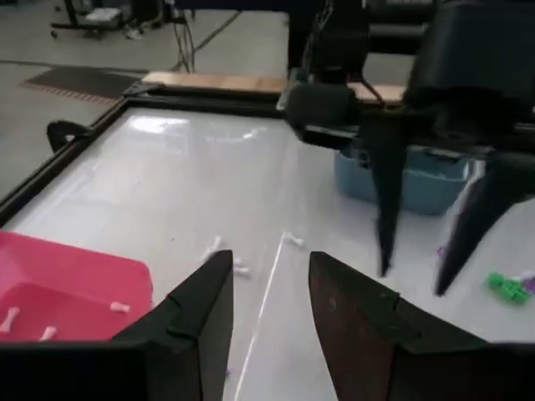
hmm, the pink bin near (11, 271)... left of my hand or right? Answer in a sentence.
It's left for the pink bin near (11, 271).

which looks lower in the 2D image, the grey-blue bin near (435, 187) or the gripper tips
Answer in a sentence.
In the 2D image, the gripper tips appear lower than the grey-blue bin near (435, 187).

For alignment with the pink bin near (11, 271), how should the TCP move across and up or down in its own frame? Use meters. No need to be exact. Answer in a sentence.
The sideways and vertical offset from the gripper's axis to the pink bin near (11, 271) is 0.24 meters to the left and 0.13 meters down.

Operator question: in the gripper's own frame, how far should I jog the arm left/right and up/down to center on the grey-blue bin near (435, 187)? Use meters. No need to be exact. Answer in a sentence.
The gripper should go 0.20 meters to the right and 0.06 meters down.

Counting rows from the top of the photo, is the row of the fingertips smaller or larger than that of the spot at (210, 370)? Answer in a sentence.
The row number is smaller for the fingertips.

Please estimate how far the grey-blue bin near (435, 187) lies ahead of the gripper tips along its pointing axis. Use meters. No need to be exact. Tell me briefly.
Around 0.28 meters forward.

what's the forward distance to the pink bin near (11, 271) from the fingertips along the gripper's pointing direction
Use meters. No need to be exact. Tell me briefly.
0.22 meters ahead.

